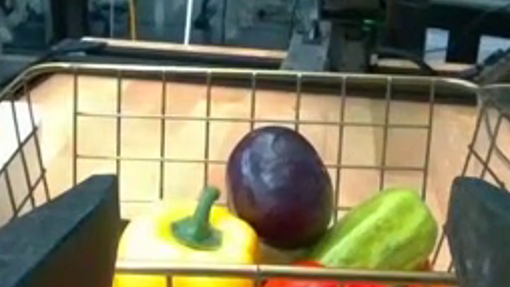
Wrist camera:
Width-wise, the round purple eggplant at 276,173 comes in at 7 centimetres.
